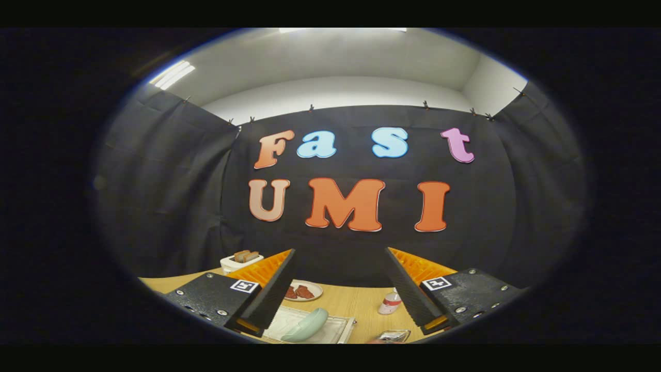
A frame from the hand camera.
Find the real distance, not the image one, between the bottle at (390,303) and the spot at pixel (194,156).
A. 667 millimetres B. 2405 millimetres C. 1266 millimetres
C
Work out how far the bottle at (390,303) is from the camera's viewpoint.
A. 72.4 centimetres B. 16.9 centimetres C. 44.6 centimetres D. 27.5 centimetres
C
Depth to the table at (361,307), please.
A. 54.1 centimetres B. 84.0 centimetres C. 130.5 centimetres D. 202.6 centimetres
A
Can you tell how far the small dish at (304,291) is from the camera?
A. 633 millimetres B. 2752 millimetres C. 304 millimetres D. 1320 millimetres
A
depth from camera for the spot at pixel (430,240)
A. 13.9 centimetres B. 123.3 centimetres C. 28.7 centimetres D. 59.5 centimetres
D
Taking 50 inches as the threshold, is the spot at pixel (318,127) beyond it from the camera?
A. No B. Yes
A
